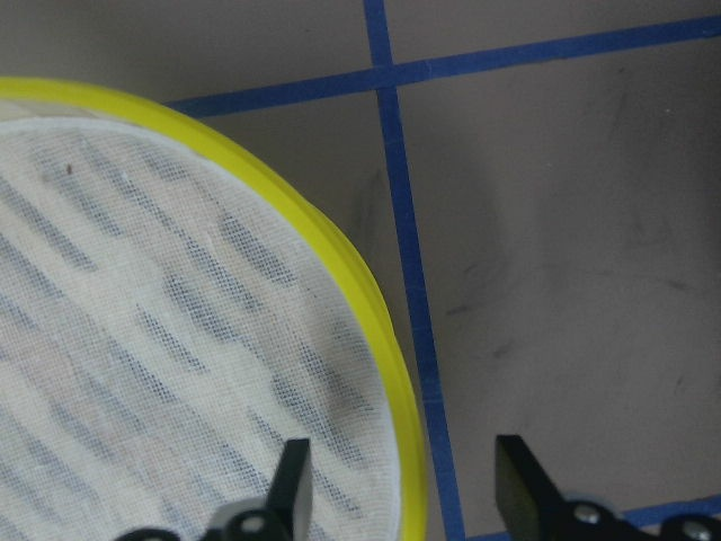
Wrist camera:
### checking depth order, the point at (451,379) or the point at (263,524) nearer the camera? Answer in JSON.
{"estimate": "point at (263,524)"}

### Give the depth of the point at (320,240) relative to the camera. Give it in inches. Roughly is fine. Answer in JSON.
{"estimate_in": 5}

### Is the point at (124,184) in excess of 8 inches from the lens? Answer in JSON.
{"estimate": false}

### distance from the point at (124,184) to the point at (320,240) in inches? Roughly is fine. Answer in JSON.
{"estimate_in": 3}

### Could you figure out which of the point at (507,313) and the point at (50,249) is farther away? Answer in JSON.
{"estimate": "point at (507,313)"}

